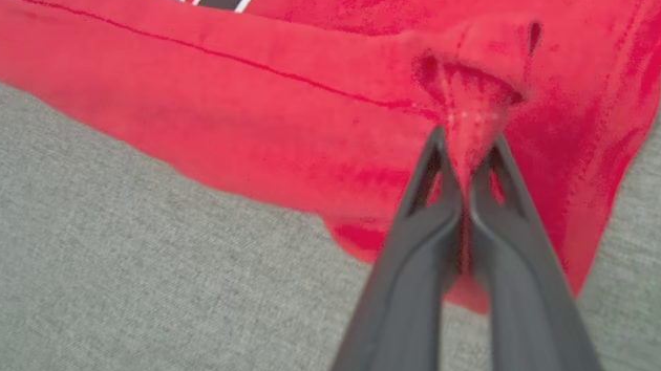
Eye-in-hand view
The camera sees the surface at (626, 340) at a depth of 0.126 m.
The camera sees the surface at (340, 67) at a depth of 0.144 m.
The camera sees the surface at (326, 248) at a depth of 0.166 m.
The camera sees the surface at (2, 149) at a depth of 0.240 m.
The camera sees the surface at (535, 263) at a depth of 0.068 m.
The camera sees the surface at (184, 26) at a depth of 0.173 m.
